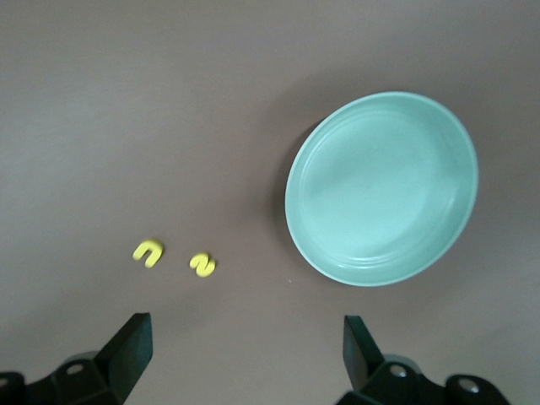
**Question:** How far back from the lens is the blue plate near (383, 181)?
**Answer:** 34.0 centimetres

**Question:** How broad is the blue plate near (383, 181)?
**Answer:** 19.9 centimetres

